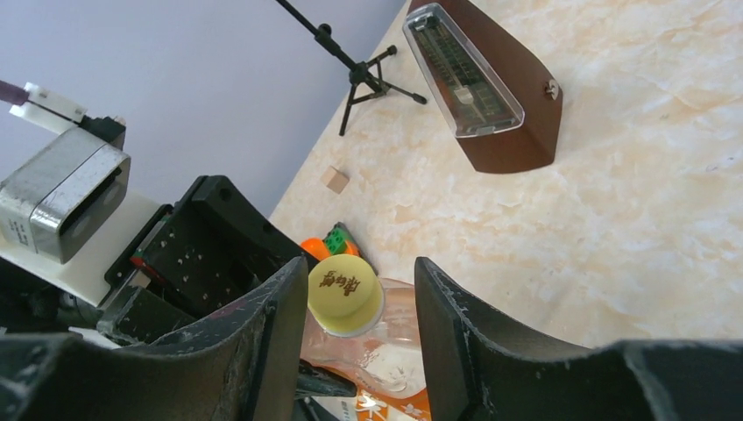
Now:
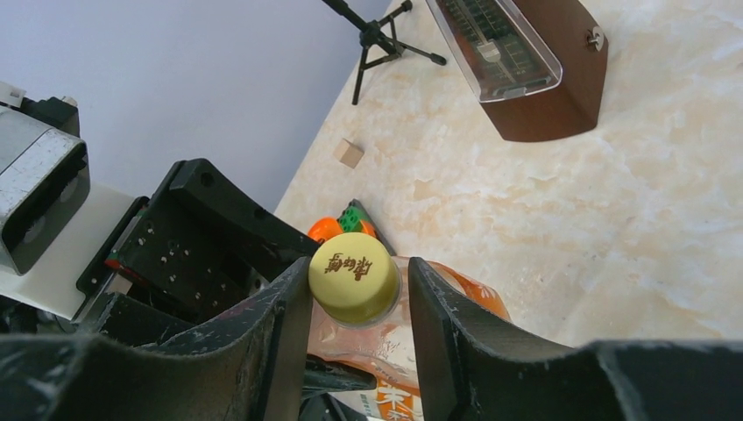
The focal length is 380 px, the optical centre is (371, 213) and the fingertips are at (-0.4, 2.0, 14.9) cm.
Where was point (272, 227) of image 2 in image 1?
[278, 241]
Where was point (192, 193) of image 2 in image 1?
[211, 205]
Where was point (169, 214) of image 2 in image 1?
[189, 222]
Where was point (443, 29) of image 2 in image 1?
[425, 74]
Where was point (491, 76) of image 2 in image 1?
[466, 116]
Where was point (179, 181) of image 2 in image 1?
[201, 193]
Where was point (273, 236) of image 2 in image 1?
[277, 249]
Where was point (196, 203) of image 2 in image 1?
[213, 214]
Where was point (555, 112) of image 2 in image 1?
[519, 149]
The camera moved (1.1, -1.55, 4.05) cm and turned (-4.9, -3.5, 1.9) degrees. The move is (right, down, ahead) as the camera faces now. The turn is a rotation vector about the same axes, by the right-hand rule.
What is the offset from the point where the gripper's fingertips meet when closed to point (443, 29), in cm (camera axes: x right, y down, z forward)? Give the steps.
Match in image 1: (425, 74)
Lens distortion: small
Corrected for the turn = (425, 74) rotated by (4.9, 3.5, -1.9) degrees = (446, 32)
Parallax in x = 446 - 443 = 3 px, too small to triangulate
Depth ≈ 30.1 cm
Right of the camera ≈ 5.8 cm
Down from the camera ≈ -14.7 cm
Offset = (right, down, depth) - fingertips = (5.8, -14.7, 30.1) - (-0.4, 2.0, 14.9) = (6.2, -16.7, 15.2) cm
Between the fingers? no
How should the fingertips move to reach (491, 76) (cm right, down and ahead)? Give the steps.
Match in image 1: (466, 116)
Lens distortion: small
Corrected for the turn = (466, 116) rotated by (4.9, 3.5, -1.9) degrees = (490, 75)
Parallax in x = 490 - 491 = -1 px, too small to triangulate
Depth ≈ 32.7 cm
Right of the camera = (x - centre x) · depth / focal length = (491 - 371) · 32.7 / 380 = 10.3 cm
Down from the camera = (y - centre y) · depth / focal length = (76 - 213) · 32.7 / 380 = -11.8 cm
Offset = (right, down, depth) - fingertips = (10.3, -11.8, 32.7) - (-0.4, 2.0, 14.9) = (10.7, -13.8, 17.8) cm
Between the fingers? no
